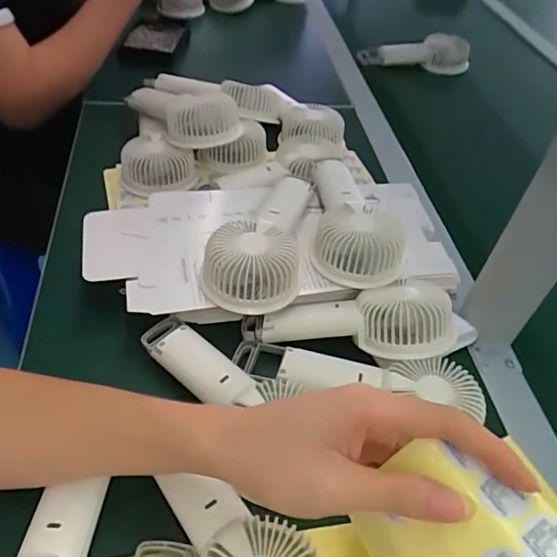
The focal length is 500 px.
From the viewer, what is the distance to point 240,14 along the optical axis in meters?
1.058

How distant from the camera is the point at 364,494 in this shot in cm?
23.6

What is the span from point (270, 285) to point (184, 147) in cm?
23.1

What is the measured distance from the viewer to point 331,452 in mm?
245

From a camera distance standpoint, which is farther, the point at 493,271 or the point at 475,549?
the point at 493,271

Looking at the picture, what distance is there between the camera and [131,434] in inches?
11.28

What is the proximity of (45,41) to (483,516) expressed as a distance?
2.303 ft

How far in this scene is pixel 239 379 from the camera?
0.393 metres

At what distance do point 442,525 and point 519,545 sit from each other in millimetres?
33

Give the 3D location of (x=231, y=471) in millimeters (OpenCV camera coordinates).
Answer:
(-24, 102, 260)

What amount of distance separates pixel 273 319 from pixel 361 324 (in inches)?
2.97

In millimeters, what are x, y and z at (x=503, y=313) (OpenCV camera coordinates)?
(200, 31, 441)

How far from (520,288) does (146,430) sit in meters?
0.323

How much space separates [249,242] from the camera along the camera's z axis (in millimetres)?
426

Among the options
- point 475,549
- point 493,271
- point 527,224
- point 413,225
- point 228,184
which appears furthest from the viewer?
point 228,184

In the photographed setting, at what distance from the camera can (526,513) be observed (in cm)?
23.0

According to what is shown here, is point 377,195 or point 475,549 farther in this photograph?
point 377,195

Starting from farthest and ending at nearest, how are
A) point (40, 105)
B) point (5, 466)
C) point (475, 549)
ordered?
1. point (40, 105)
2. point (5, 466)
3. point (475, 549)

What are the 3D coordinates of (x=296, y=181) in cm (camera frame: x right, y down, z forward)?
(1.9, -9.9, 50.9)

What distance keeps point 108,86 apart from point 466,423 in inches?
28.41

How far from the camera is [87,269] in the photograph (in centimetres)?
43.6

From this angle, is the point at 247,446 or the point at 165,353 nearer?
the point at 247,446

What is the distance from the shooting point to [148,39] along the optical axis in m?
0.857
